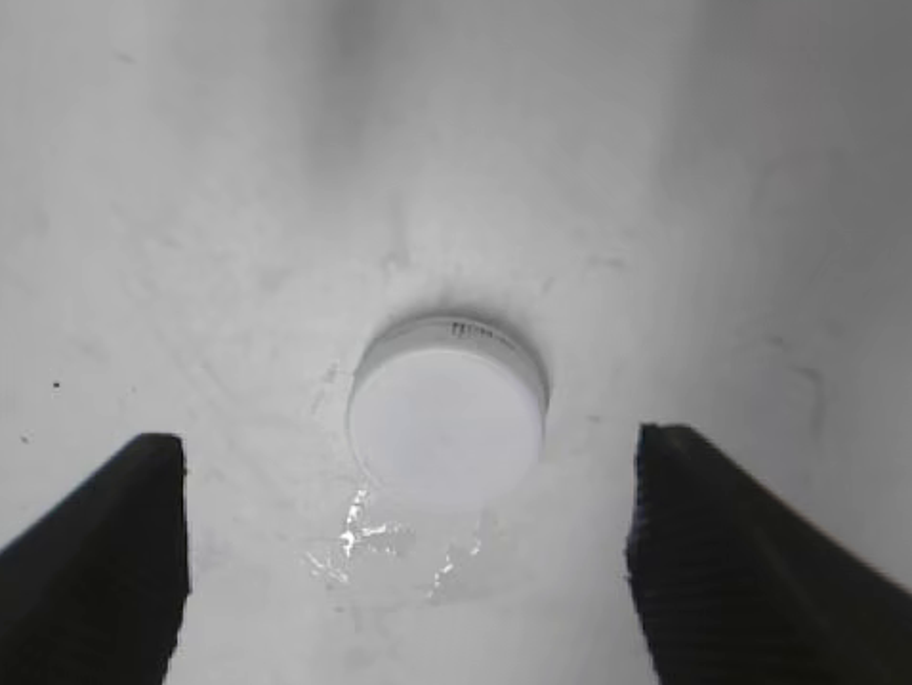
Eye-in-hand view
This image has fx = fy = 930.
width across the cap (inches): 1.5
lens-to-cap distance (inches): 7.2
